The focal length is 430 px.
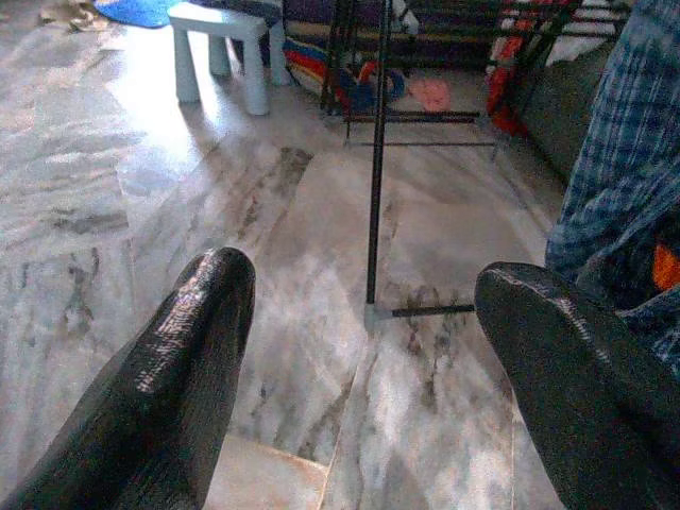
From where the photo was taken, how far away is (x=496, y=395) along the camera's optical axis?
32.04 inches

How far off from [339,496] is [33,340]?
0.64m

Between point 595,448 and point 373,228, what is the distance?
2.387 feet

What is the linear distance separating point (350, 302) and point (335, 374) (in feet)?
0.56

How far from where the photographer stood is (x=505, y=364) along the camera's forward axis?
0.303ft

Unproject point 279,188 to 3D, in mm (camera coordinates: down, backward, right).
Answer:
(-177, -1165, -170)

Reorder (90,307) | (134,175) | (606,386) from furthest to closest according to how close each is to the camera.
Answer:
(134,175) > (90,307) > (606,386)

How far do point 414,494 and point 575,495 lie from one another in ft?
2.35

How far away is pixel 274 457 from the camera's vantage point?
2.338ft

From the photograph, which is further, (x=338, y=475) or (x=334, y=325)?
(x=334, y=325)

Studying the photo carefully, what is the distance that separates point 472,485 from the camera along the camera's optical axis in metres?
0.71

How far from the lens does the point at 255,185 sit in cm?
116.4

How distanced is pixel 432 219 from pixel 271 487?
72.9cm

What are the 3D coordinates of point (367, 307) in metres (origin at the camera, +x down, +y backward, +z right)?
(0.112, -0.903, 0.050)

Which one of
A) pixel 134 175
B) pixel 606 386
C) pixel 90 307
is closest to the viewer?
pixel 606 386

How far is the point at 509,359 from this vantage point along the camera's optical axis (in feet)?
0.30

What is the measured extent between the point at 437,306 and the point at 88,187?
0.93 m

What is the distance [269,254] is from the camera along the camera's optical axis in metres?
1.00

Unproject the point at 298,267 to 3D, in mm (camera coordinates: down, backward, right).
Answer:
(30, -986, -103)

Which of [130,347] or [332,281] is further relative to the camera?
[332,281]

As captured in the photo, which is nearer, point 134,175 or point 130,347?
point 130,347

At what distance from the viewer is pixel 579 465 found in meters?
0.07

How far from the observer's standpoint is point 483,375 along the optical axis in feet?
2.76
